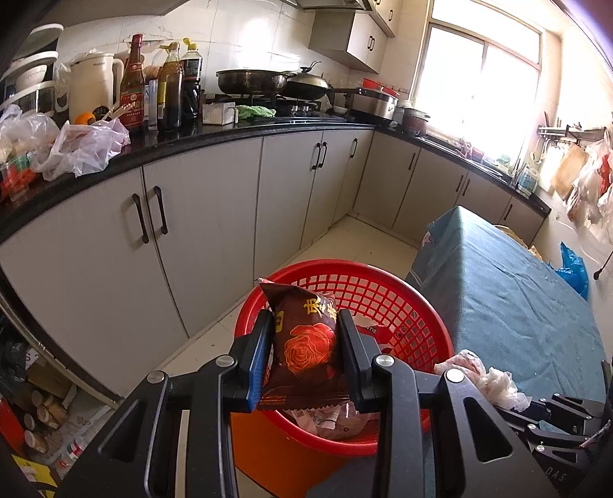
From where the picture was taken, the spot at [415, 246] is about 1.70 metres away.
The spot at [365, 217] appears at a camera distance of 1.84 metres.
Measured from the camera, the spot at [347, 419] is 0.21 metres away.
